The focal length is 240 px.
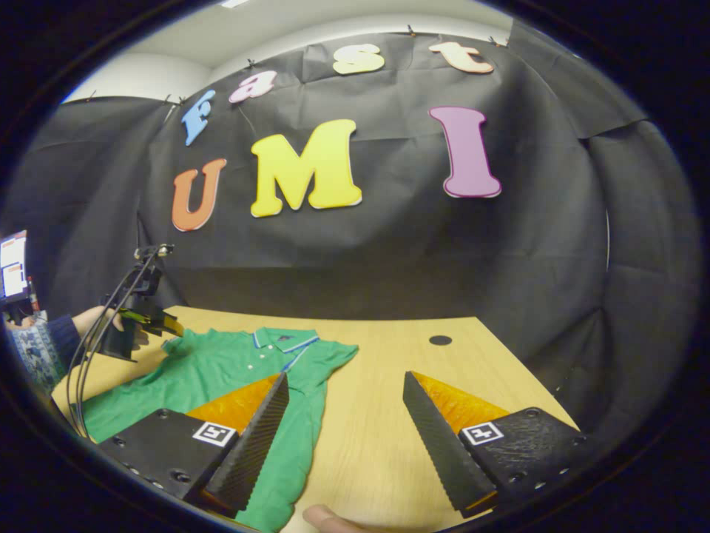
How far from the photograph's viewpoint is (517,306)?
1.686 ft

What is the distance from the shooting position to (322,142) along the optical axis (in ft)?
1.953

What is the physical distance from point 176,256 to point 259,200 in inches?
18.55

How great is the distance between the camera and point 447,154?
49.2 cm

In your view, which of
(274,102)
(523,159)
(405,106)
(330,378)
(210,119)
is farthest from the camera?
(210,119)

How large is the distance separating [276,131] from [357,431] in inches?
35.19

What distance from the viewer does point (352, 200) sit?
0.585m

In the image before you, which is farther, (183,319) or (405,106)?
(183,319)

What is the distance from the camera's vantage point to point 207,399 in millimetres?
275

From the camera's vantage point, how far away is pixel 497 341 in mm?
441

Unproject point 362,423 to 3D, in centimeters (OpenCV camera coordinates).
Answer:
(1.2, 24.5, 25.9)

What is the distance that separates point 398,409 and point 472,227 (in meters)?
0.476

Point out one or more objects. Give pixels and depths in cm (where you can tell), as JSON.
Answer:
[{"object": "shirt", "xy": [218, 370], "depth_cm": 36.8}, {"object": "screen", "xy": [12, 270]}, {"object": "tabletop", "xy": [440, 340], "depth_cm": 49.3}]

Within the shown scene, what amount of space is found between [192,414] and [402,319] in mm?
617

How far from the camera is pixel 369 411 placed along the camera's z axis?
28.5cm

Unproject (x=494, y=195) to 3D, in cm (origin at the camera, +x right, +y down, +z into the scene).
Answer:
(34.0, -19.7, 48.0)

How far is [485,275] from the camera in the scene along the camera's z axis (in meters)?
0.546

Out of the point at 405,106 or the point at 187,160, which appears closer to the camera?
the point at 405,106
